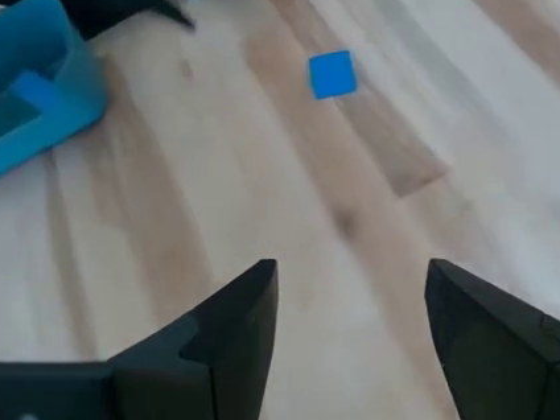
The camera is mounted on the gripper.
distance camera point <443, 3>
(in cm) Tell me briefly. From the lens, point <443, 3> is about 32.2 cm away.
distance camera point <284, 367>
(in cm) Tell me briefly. From the lens, point <284, 367> is about 25.4 cm away.
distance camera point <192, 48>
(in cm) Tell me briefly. From the lens, point <192, 48> is about 37.6 cm away.
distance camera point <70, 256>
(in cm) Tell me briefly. From the lens, point <70, 256> is about 32.7 cm away.
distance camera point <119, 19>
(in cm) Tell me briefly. From the lens, point <119, 19> is about 41.1 cm away.
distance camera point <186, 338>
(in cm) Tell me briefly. From the lens, point <186, 338> is about 6.6 cm away.
